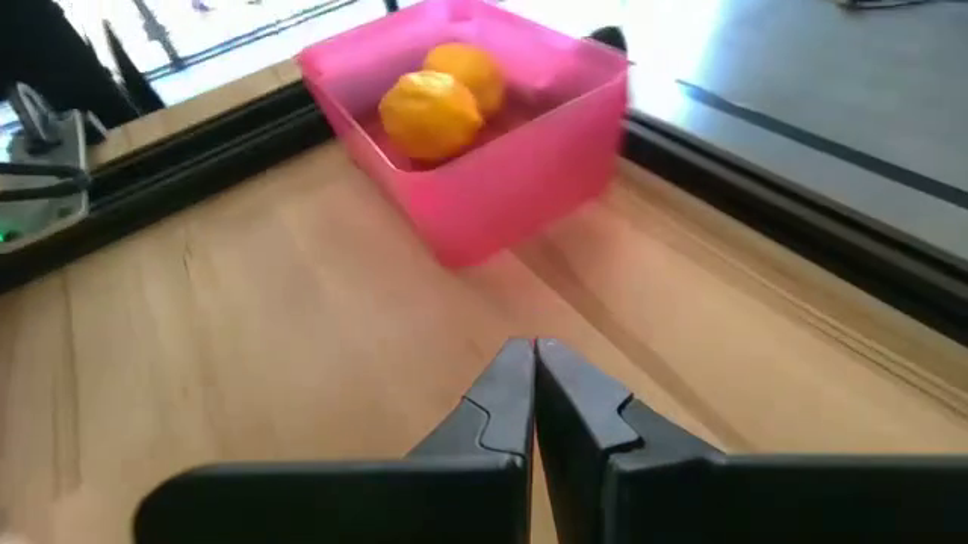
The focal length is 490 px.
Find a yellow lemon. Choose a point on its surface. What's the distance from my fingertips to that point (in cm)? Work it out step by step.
Where the fingertips would meet: at (542, 357), depth ~ 10.9 cm
Yellow lemon: at (431, 118), depth ~ 28.5 cm
Ahead = object depth - fingertip depth = 28.5 - 10.9 = 17.6 cm
Right of the fingertips ~ -4.7 cm
Down from the fingertips ~ -10.9 cm
Distance = sqrt(ahead**2 + right**2 + down**2) = sqrt(17.6**2 + (-4.7)**2 + (-10.9)**2) = 21.2 cm
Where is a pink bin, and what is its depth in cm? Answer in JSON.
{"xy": [478, 203], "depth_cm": 22.2}
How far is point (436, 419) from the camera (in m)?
0.20
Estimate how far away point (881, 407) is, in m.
0.17
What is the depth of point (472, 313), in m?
0.23
